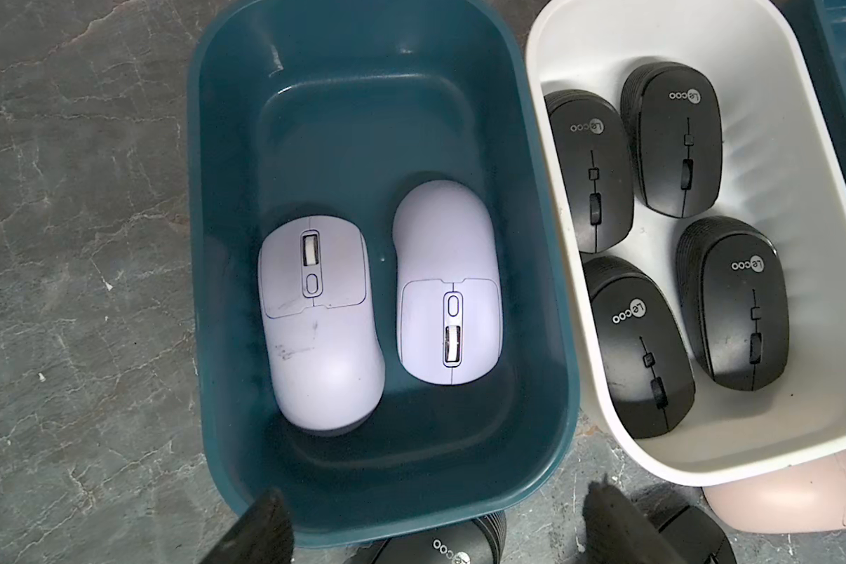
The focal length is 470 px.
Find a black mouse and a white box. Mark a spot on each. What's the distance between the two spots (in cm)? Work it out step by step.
Black mouse: at (668, 104), depth ≈ 29.1 cm
White box: at (701, 22), depth ≈ 29.3 cm
Difference across the image ≈ 5.3 cm
Depth difference = 29.3 - 29.1 = 0.2 cm
Distance = √(difference across the image² + depth difference²) = √(5.3² + 0.2²) = 5.3 cm
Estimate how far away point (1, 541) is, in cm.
23.5
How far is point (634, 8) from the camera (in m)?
0.28
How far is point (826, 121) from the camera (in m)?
0.28
